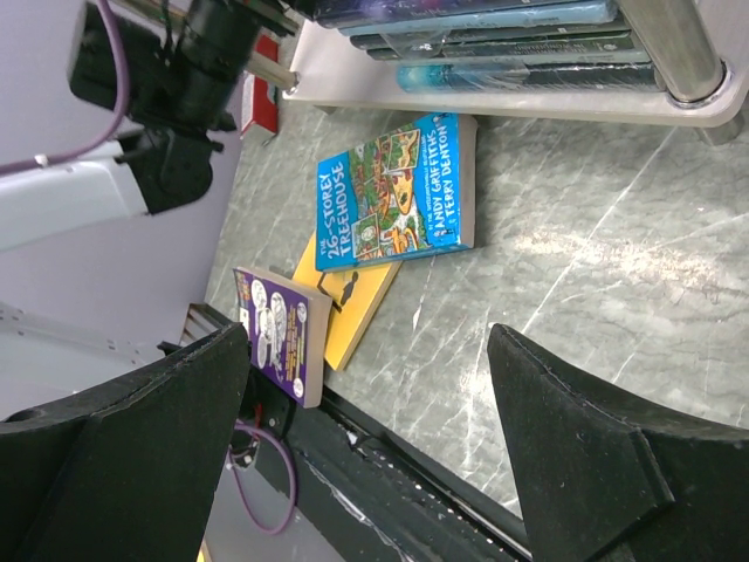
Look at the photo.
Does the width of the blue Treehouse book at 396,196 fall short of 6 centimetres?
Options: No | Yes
No
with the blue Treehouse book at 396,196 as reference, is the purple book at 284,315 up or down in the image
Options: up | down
down
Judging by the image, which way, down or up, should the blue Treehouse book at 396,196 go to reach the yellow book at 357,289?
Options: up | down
down
